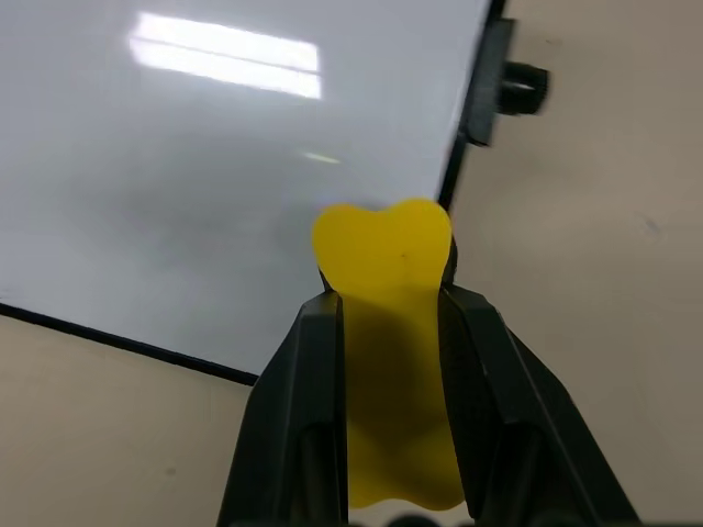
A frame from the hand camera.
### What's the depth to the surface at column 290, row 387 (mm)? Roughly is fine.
66 millimetres

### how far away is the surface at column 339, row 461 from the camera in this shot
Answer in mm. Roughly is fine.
66 millimetres

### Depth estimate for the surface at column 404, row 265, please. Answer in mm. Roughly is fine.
92 millimetres

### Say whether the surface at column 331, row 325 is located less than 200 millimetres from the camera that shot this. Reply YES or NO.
YES

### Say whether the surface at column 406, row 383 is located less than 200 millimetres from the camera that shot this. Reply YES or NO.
YES

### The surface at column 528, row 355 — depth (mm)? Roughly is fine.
70 millimetres

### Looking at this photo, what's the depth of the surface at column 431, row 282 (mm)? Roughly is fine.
96 millimetres

